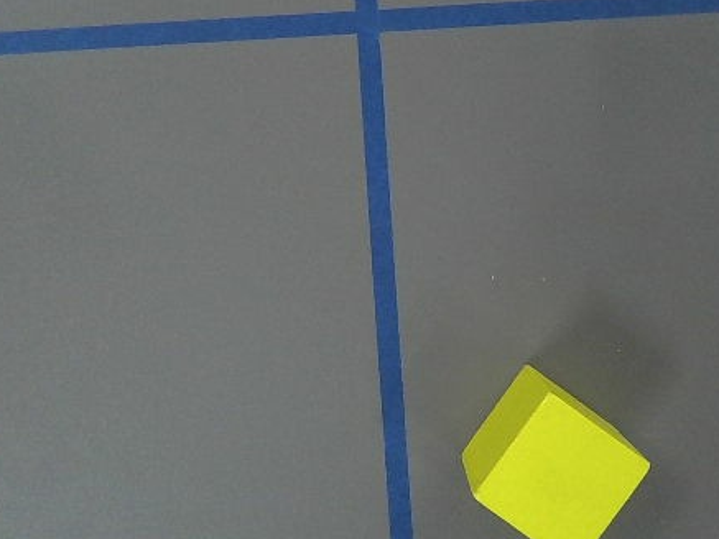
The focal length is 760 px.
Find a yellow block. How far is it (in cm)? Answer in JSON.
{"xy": [547, 464], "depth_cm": 28.9}
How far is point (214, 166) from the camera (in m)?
0.334
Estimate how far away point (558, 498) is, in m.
0.290
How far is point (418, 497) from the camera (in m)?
0.339
